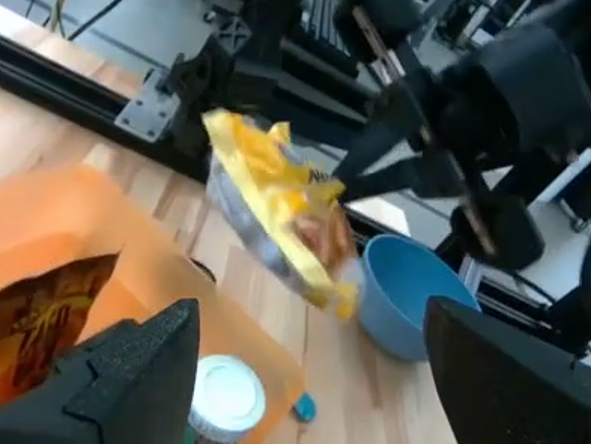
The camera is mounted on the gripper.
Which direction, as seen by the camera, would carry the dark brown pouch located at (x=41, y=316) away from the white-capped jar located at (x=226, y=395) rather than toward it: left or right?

Left

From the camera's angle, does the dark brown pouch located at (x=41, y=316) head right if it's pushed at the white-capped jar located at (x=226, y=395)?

Yes

